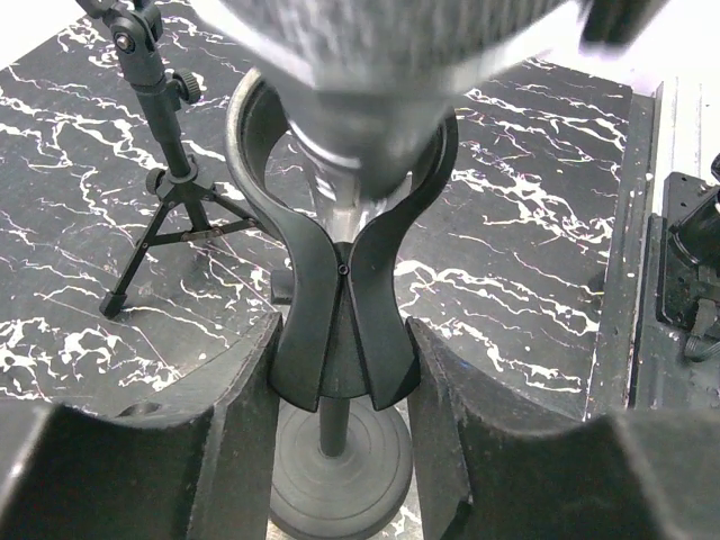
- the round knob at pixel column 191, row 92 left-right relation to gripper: left
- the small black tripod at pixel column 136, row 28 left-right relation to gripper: left
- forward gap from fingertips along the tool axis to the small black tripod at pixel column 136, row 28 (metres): 0.167
